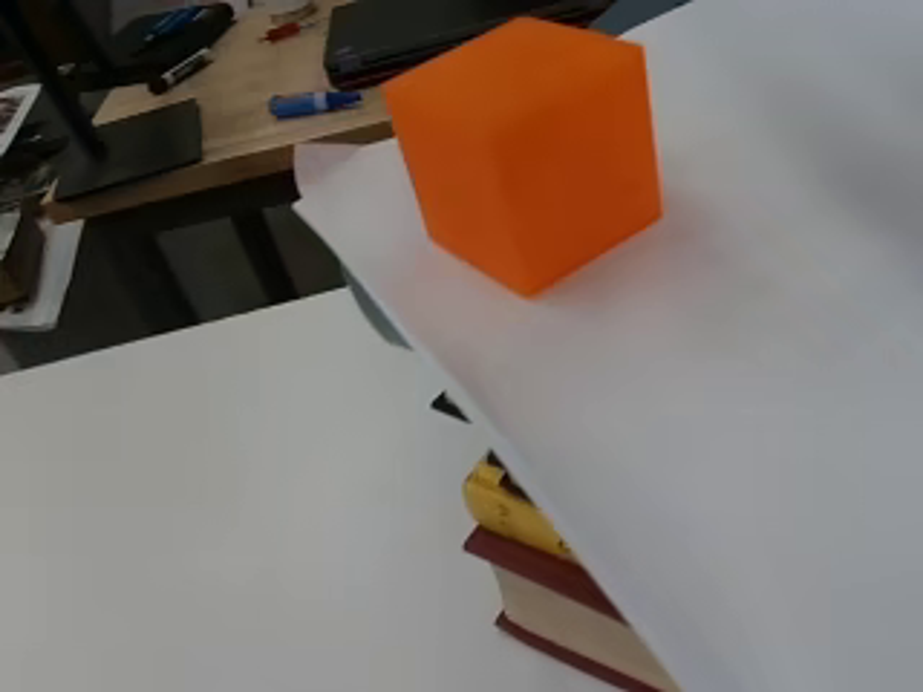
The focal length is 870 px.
The breadth of the cube is about 5 centimeters.
The camera depth at the cube is 17 centimeters.
The cube located at column 523, row 142 and the paper located at column 693, row 433 are 6 centimeters apart.
